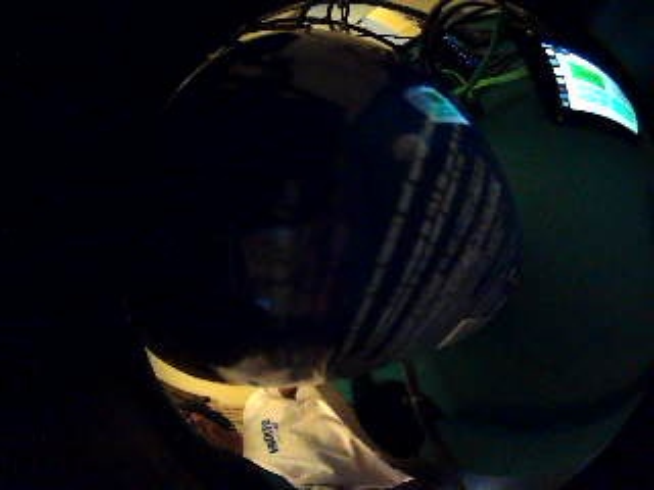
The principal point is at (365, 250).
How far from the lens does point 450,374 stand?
107mm

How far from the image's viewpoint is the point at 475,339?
0.326 feet

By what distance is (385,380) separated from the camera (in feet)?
0.562

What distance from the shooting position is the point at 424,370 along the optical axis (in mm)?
130

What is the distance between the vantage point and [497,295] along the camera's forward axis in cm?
5.9
